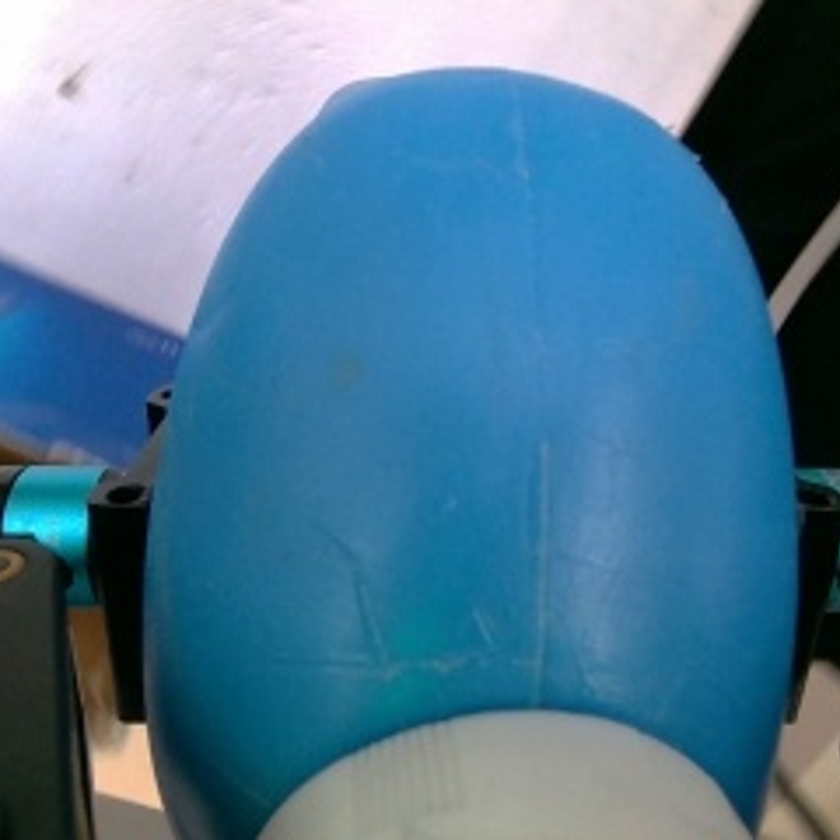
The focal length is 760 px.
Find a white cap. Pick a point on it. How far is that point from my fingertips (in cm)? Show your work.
Where the fingertips would meet: at (433, 463), depth ≈ 11.2 cm
White cap: at (502, 775), depth ≈ 5.0 cm
Forward = object depth − fingertip depth = 5.0 − 11.2 = -6.2 cm
Right of the fingertips ≈ -0.1 cm
Down from the fingertips ≈ 1.7 cm
Straight-line distance = √(forward² + right² + down²) = √((-6.2)² + (-0.1)² + 1.7²) = 6.4 cm
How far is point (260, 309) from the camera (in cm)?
7.2
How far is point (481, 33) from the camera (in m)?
0.333
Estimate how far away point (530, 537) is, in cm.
6.1
